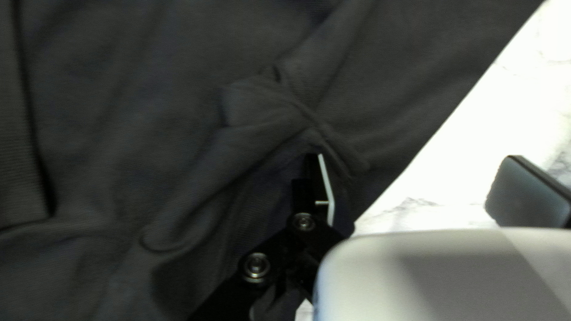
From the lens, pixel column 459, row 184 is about 23.9 cm away.
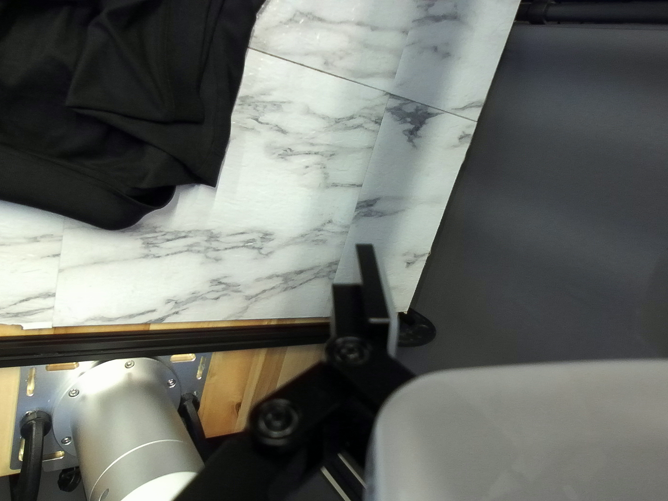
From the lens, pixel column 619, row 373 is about 7.8 cm away.
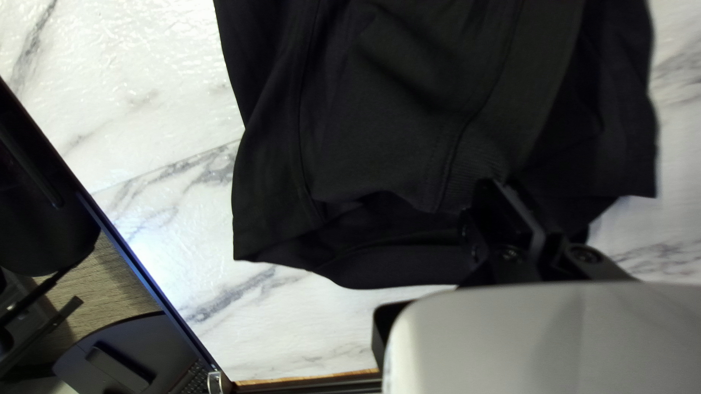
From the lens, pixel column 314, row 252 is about 30.1 cm away.
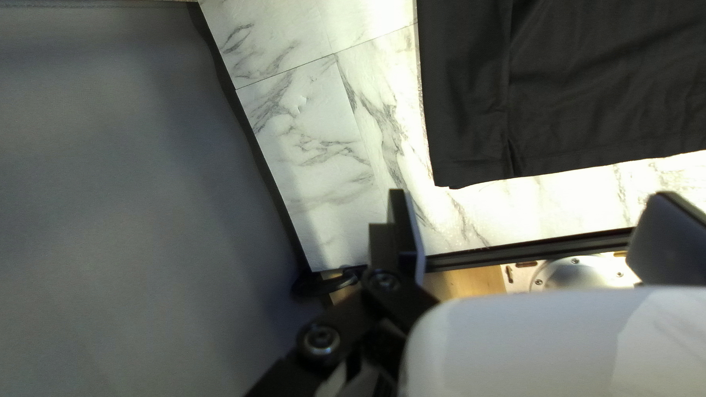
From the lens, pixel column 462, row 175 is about 51.9 cm away.
